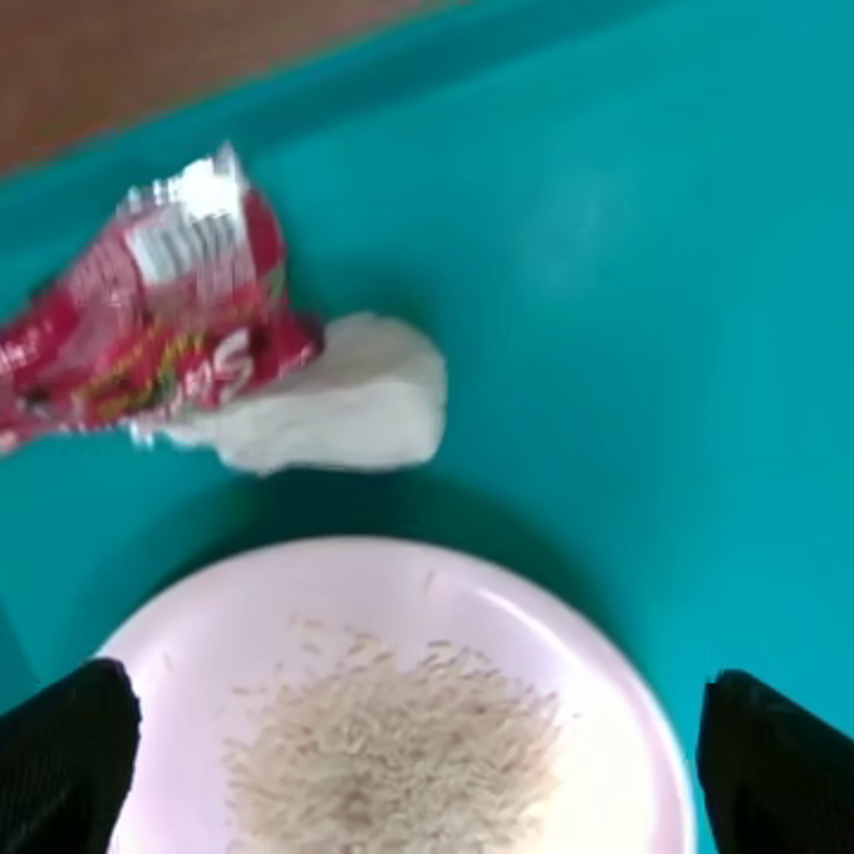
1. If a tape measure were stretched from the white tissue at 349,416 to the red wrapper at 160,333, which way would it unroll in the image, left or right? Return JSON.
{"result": "left"}
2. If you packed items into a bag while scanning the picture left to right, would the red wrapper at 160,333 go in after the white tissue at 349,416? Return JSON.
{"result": "no"}
